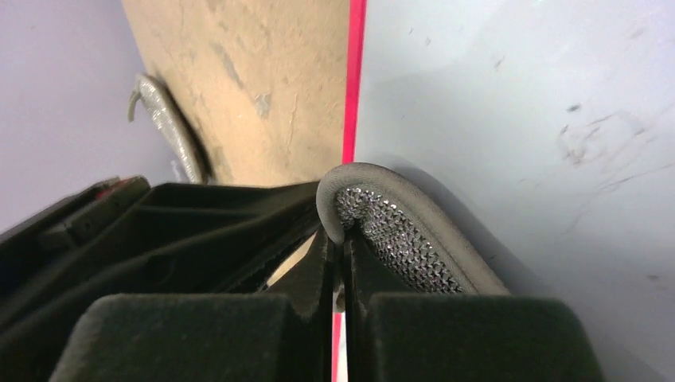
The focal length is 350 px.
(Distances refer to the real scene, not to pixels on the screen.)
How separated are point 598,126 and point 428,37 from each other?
43 mm

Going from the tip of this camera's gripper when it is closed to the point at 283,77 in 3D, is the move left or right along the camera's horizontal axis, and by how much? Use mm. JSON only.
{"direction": "left", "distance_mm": 25}

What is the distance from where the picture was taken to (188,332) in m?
0.031

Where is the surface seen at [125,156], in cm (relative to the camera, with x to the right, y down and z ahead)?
(-33.0, -6.0, 51.7)

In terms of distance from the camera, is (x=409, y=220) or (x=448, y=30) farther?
(x=409, y=220)

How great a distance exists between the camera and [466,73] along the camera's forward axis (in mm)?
81

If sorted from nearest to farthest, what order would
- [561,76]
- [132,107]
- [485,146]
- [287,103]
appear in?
1. [561,76]
2. [485,146]
3. [287,103]
4. [132,107]

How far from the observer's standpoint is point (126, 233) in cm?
12.5

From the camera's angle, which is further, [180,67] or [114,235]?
[180,67]

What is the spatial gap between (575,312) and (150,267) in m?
0.116

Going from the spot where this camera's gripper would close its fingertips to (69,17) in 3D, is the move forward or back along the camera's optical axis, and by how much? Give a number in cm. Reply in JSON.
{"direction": "forward", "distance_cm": 23.6}

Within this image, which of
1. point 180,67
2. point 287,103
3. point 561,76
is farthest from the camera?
point 180,67

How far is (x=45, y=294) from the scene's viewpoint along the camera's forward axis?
0.090m

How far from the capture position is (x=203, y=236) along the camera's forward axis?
4.55 inches

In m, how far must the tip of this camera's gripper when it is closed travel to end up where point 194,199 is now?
0.070

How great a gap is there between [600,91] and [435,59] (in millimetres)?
38

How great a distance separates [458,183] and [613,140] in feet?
0.128

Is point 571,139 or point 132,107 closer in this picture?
point 571,139

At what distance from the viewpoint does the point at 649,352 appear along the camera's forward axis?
7.4cm

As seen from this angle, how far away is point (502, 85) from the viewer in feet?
0.248

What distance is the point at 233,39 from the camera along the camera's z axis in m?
0.182

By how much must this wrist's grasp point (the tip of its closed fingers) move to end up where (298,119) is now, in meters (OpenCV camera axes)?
(-0.020, -0.062, 0.013)

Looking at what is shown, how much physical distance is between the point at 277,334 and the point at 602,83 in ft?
0.224

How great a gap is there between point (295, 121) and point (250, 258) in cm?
7.0

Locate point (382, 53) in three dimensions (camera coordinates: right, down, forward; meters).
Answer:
(0.011, -0.041, 0.100)

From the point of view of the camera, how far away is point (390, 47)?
0.097 meters

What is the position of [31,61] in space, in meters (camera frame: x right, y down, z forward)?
(-0.354, -0.152, 0.387)
